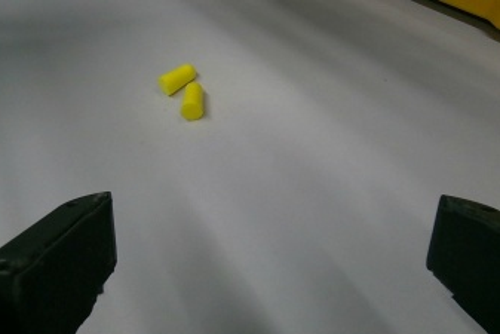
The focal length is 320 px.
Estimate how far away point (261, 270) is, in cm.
13.2
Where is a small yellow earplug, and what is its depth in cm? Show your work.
Location: (177, 77)
Endpoints: (162, 88), (191, 67)
Apparent size = √((191 − 162)² + (88 − 67)²) = 36 px
Real size ≈ 2.3 cm
Depth = focal length × real size ÷ apparent size = 320 × 2.3 ÷ 36 = 20.4 cm
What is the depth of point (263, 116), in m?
0.18
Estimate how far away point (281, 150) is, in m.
0.17
